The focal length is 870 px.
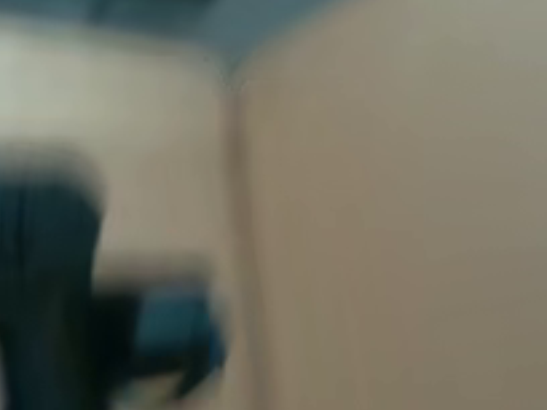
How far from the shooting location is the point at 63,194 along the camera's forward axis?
452 millimetres

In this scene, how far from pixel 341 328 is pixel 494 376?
0.225 meters

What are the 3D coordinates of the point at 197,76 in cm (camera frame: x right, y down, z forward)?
(-10.7, -17.8, 119.8)

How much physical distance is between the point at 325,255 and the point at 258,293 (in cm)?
15.1

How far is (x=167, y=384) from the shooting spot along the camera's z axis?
476mm

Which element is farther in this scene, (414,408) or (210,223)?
(210,223)

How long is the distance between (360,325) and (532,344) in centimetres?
23.5

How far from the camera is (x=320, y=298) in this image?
107.3 cm

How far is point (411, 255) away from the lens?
0.954 m

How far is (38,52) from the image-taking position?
1097 mm

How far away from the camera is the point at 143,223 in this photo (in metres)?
1.120

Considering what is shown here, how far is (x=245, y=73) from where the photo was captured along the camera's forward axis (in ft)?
3.917

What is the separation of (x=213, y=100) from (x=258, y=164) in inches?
4.55

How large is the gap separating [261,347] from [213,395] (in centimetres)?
9.1

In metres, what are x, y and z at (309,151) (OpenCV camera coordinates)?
(0.044, -0.067, 1.085)

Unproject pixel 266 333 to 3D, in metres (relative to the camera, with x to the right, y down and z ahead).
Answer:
(-0.010, 0.170, 1.159)

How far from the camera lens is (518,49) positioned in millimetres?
840

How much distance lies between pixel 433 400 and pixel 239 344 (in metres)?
0.319

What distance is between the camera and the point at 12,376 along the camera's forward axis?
433 millimetres
